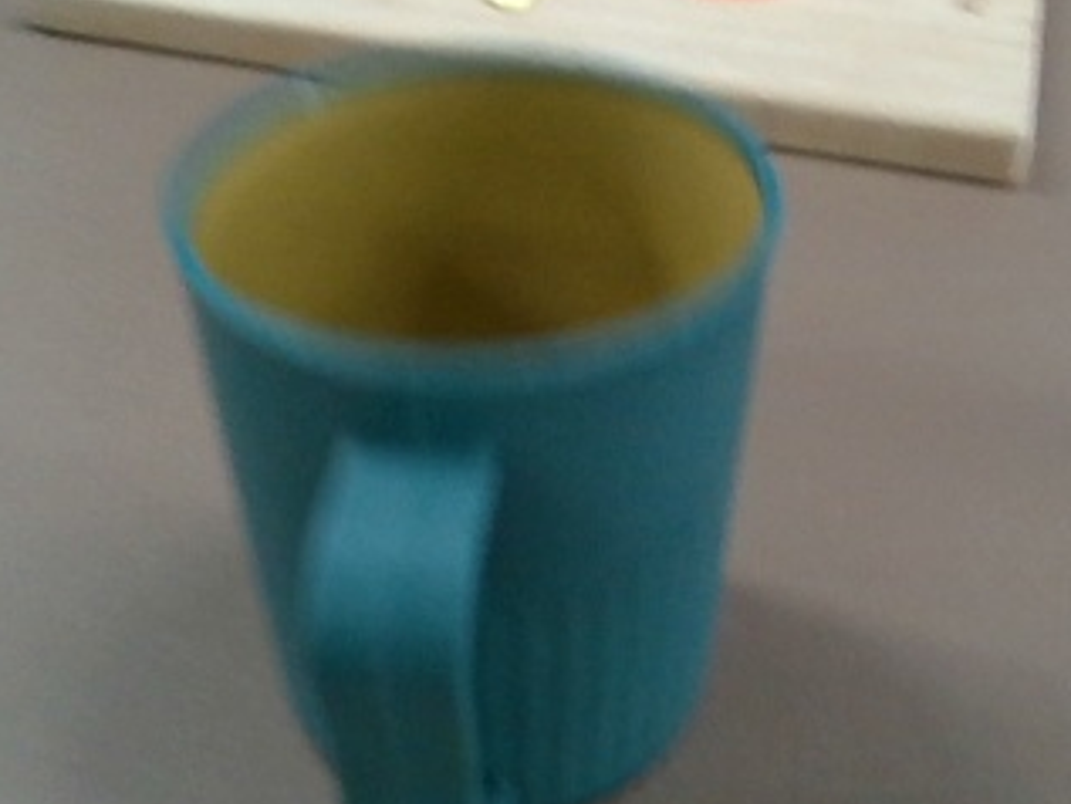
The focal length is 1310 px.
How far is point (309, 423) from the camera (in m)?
0.15
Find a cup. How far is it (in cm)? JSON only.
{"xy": [478, 494], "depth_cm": 14.7}
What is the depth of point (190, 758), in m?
0.22
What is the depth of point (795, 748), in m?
0.23
